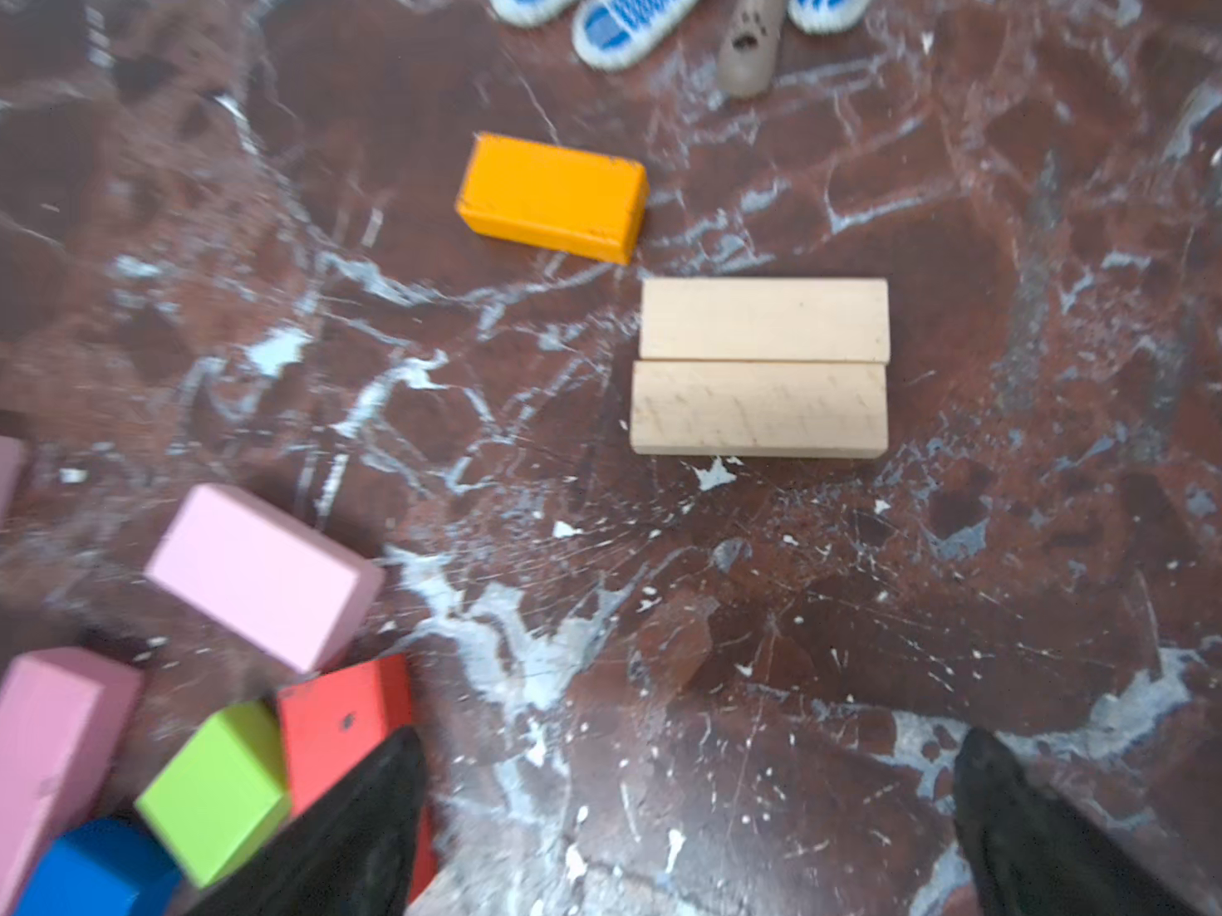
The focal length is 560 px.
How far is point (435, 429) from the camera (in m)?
0.19
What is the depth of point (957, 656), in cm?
16.4
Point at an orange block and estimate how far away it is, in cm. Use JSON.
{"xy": [552, 198], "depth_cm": 18.5}
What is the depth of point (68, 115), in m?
0.22
